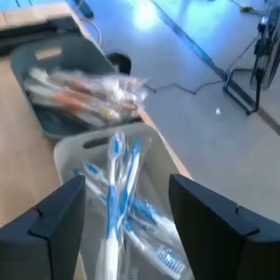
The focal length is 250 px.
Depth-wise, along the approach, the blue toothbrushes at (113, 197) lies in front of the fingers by 150 mm.
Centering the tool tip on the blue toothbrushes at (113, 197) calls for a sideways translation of 5 mm to the left.
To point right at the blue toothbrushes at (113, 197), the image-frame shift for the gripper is down.
